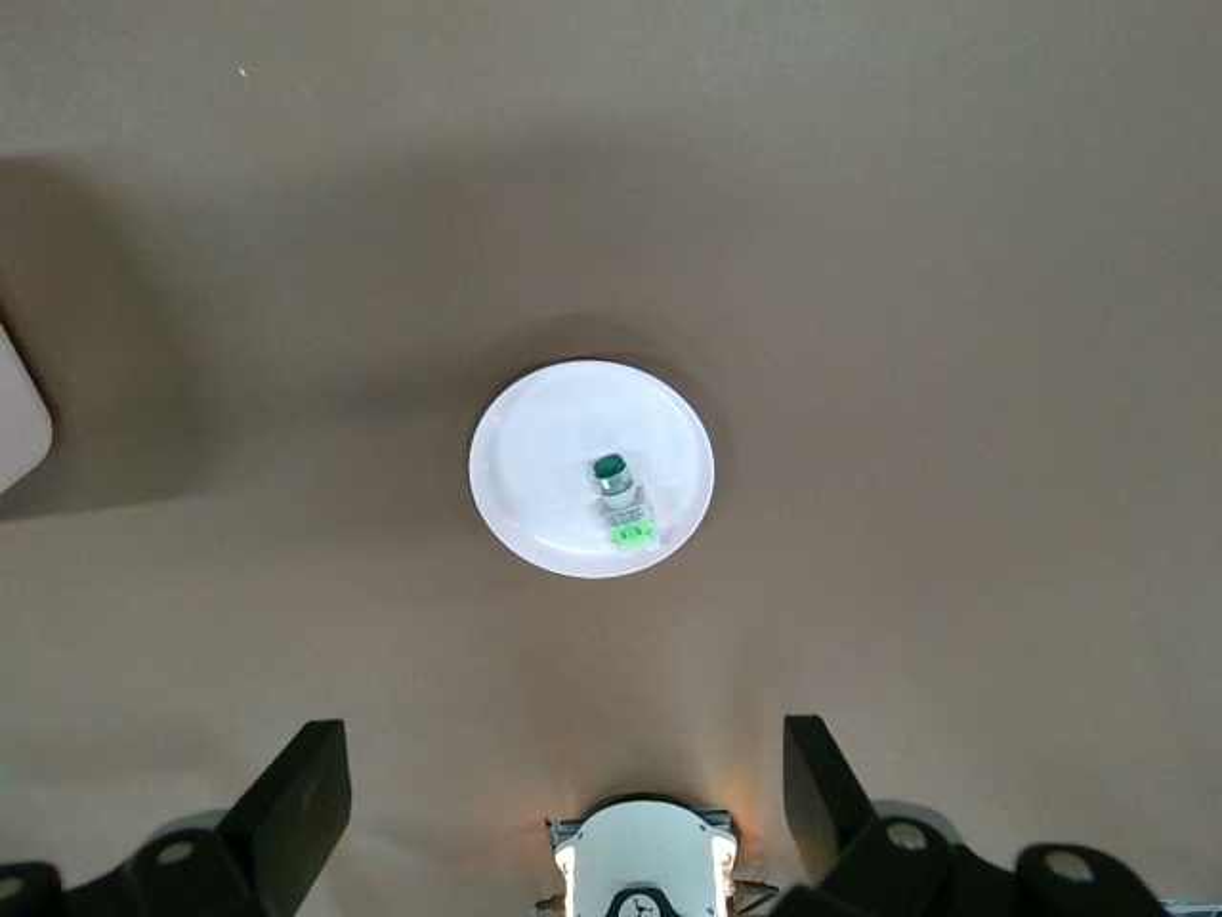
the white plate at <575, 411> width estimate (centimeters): 18.4
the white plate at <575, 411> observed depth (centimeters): 54.7
